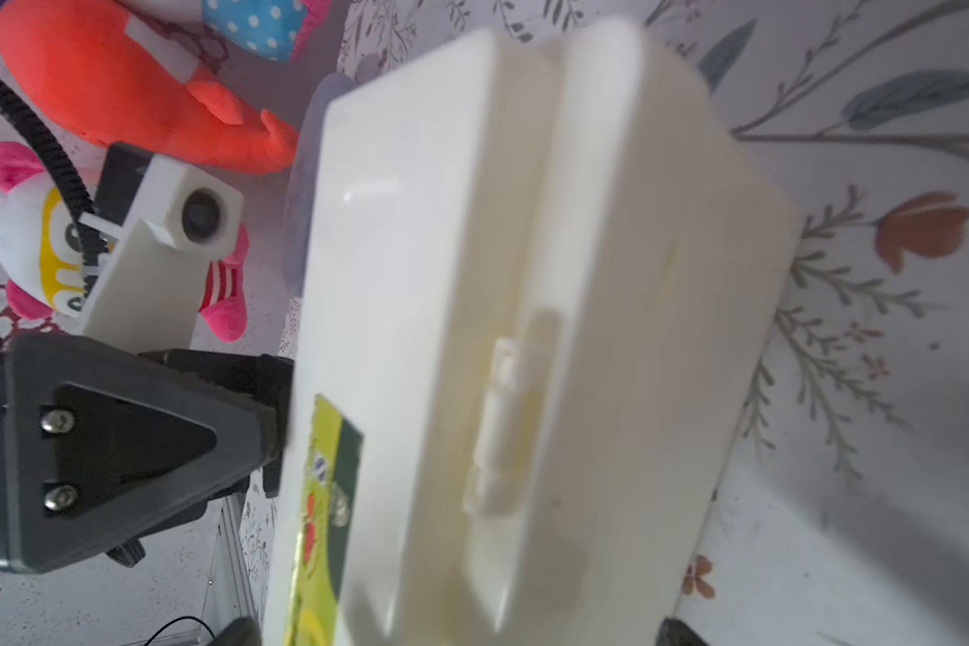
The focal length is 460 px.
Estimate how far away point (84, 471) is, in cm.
13.8
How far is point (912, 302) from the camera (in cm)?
10.2
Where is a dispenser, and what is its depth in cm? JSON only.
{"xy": [447, 271], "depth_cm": 7.7}
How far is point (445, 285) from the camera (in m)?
0.077
